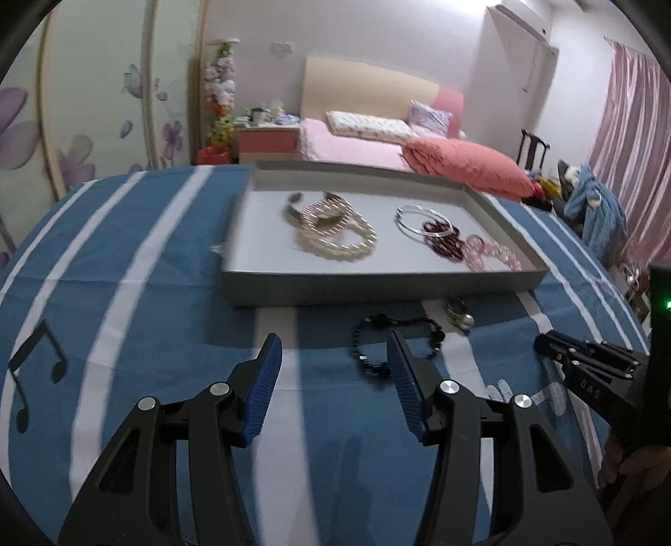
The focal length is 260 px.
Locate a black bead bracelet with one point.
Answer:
[380, 321]

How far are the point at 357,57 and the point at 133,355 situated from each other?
91.57 inches

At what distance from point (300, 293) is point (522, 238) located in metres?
0.28

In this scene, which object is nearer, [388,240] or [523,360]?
[523,360]

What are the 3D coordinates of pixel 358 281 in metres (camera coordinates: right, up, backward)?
(0.016, -0.006, -0.170)

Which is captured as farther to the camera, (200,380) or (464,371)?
(464,371)

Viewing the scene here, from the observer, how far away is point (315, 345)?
0.16 m

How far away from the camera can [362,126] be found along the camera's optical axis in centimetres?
159.0

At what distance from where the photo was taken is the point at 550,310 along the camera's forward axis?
0.726 feet

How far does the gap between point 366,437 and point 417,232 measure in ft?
0.71

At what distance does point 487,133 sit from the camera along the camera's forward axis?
2.12 meters

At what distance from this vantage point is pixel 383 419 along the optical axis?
131mm

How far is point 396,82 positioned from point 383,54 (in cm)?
28.0

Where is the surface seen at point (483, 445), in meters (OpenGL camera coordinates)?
(0.096, -0.111, -0.118)

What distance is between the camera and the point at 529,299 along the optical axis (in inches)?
9.02

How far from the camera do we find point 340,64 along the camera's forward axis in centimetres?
156.1

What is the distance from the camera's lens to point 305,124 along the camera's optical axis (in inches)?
67.73

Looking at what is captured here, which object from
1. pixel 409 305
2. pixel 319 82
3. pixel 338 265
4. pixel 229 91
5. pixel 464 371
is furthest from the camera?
pixel 319 82
